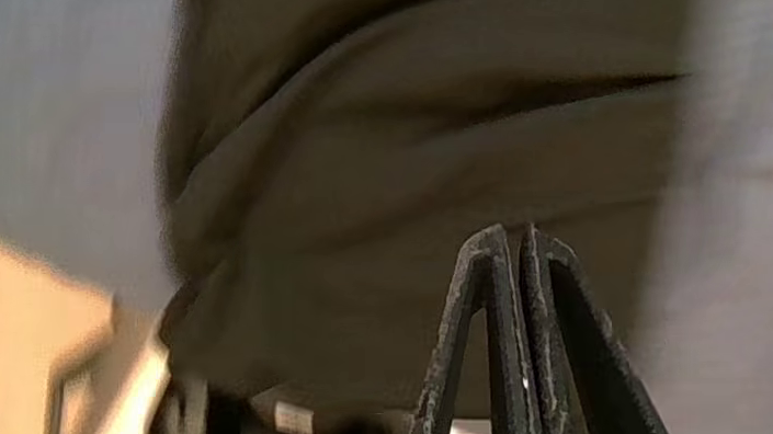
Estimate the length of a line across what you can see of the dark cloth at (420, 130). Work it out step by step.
Physical size ≈ 25.4 cm
Edges: (163, 130), (679, 130)
Size in pixels = 679 − 163 = 516 px
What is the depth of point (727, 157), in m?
0.33
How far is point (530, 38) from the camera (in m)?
0.30
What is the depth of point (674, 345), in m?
0.35
